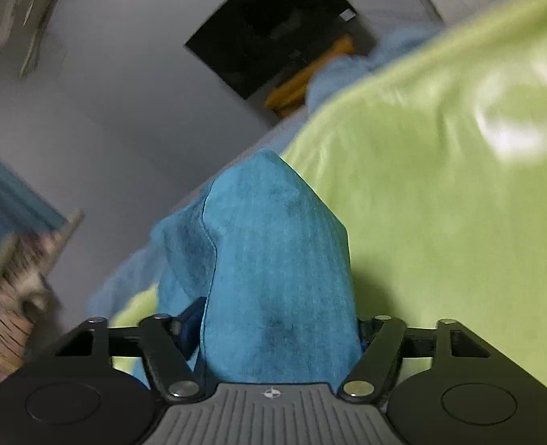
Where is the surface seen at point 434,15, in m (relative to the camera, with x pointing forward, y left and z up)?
(1.066, -0.832, 1.079)

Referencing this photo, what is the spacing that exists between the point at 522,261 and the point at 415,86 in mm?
216

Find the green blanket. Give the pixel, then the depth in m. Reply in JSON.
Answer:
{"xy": [449, 231], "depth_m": 0.204}

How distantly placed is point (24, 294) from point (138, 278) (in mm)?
1148

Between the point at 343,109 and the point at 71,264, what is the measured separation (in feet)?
5.876

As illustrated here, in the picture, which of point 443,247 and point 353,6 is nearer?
point 443,247

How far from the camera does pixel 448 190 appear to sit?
0.705ft

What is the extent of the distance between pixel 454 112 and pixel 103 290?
807mm

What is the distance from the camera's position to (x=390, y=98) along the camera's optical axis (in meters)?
0.289

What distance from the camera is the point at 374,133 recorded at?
296mm

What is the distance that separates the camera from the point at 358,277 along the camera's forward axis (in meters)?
0.244

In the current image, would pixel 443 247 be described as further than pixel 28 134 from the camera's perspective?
No

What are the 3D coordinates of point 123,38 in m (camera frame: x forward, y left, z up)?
(1.509, 1.004, 1.251)

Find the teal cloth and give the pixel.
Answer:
[269,264]

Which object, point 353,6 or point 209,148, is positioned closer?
point 353,6

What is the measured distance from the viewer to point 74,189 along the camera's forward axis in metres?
1.652

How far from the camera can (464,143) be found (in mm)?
211

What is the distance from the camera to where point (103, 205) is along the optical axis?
1.773m

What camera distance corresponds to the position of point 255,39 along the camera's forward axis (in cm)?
132.6
